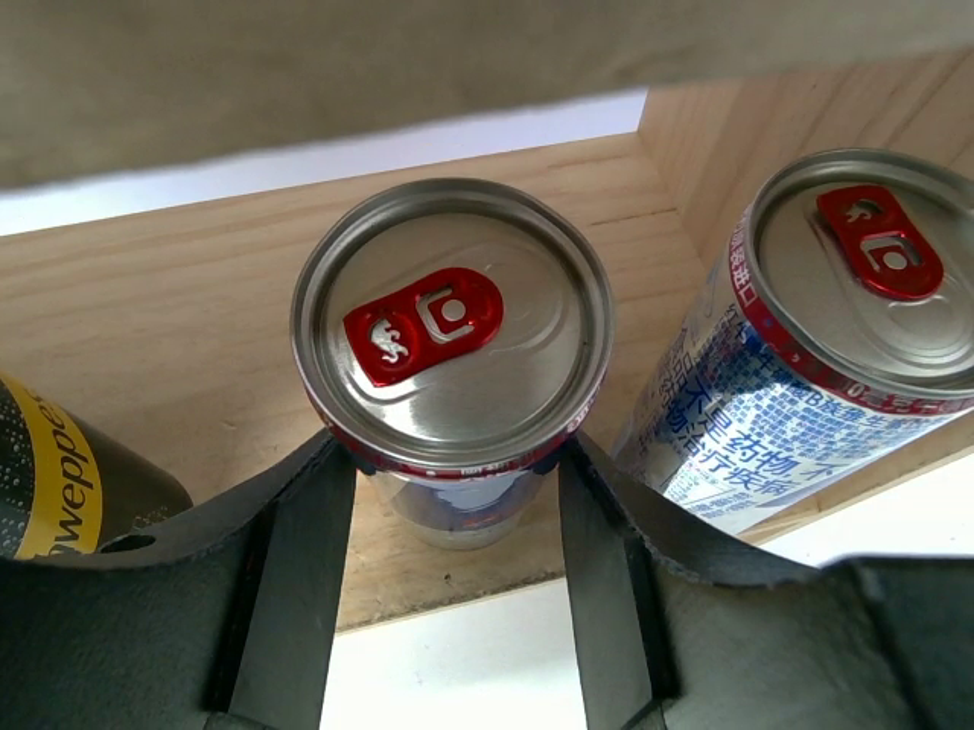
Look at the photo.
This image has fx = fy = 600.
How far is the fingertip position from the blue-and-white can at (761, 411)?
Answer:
70 millimetres
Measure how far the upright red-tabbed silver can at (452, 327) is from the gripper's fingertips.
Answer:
46 millimetres
